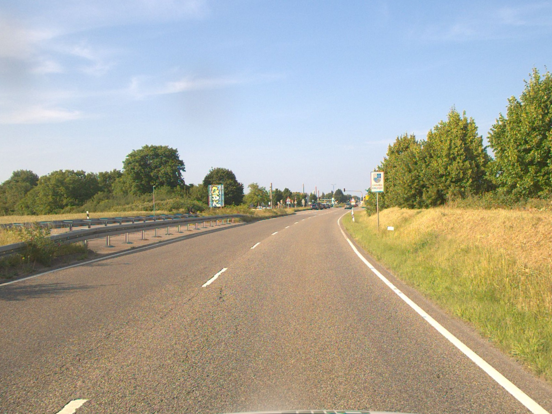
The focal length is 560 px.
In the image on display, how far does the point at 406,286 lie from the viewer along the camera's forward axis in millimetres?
10618

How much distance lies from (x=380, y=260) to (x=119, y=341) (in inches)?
393

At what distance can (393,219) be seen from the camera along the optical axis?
30.3 metres

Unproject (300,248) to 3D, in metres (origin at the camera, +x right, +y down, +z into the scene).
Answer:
(0.84, 1.37, 19.21)

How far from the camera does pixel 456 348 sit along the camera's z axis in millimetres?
6096

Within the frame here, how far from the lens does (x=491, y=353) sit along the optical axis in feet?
19.2

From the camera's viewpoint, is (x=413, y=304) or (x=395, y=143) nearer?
(x=413, y=304)

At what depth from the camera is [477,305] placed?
768cm

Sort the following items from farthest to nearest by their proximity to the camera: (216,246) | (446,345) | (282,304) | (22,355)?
(216,246) → (282,304) → (446,345) → (22,355)

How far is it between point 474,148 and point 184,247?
20.7 m

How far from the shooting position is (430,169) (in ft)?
107

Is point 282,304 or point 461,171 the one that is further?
point 461,171

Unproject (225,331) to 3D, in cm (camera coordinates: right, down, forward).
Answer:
(-61, 144, 681)

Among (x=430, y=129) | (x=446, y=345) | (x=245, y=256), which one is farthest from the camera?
(x=430, y=129)

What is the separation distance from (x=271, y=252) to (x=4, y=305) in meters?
10.1

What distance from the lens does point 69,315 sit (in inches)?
304

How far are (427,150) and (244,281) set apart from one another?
2503cm

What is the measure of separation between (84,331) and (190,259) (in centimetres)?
857

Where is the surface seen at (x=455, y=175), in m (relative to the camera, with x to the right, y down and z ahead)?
(10.49, -1.74, 32.16)

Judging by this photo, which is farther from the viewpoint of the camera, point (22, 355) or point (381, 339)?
point (381, 339)

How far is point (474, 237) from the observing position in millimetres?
13455

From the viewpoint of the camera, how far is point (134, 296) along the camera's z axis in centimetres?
920

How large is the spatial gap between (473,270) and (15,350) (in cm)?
803
